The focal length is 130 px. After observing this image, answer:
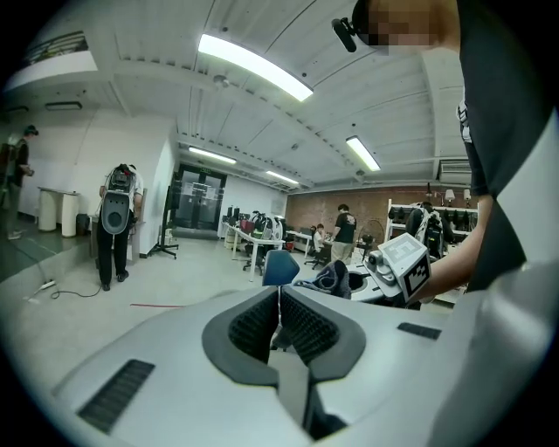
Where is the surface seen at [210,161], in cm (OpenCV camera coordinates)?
(-249.6, -220.8, 430.8)

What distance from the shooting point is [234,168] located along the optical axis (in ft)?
15.201

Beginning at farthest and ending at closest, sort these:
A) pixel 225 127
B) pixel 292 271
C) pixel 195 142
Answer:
pixel 195 142
pixel 225 127
pixel 292 271

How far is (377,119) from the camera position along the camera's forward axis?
1.539 meters

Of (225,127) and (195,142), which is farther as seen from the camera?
(195,142)

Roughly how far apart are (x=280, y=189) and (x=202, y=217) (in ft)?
11.641

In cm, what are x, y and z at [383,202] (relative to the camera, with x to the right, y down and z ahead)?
(319.8, -60.5, 339.6)

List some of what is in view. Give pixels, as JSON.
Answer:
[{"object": "cloth", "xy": [334, 278]}]

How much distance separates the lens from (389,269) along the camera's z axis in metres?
0.159

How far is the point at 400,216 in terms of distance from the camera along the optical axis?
2.543 metres

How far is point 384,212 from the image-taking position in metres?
3.357

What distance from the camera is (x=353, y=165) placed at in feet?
11.014

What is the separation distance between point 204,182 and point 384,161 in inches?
234.76

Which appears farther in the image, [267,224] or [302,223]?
[302,223]

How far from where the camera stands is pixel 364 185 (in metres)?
3.836

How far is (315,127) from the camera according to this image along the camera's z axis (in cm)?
221.1

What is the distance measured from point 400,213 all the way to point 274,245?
10.206ft

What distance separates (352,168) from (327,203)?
1.729m
